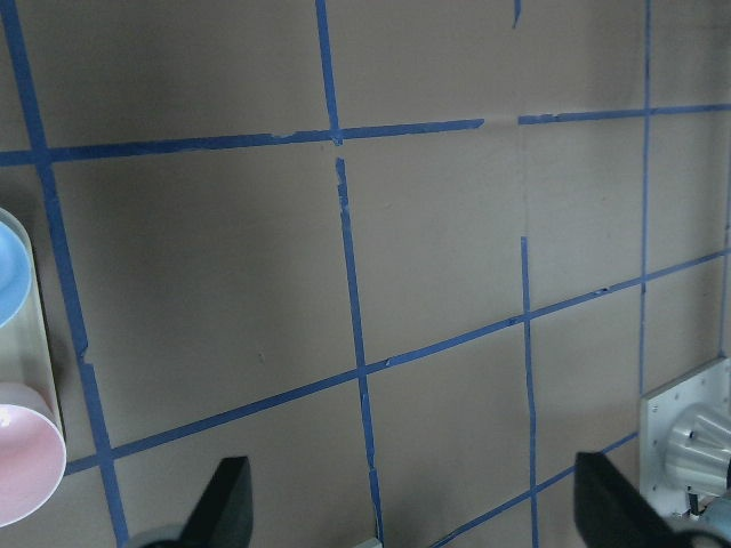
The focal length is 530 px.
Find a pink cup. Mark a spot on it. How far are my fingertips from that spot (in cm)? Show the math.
Where the fingertips would meet: pixel (409, 465), depth ≈ 16.0 cm
Pink cup: pixel (31, 440), depth ≈ 37.7 cm
Ahead = object depth - fingertip depth = 37.7 - 16.0 = 21.7 cm
Right of the fingertips ≈ -25.4 cm
Down from the fingertips ≈ 6.0 cm
Distance = sqrt(ahead^2 + right^2 + down^2) = sqrt(21.7^2 + (-25.4)^2 + 6.0^2) = 33.9 cm
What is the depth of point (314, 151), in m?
0.491
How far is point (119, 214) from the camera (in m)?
0.413
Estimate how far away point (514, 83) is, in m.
0.607
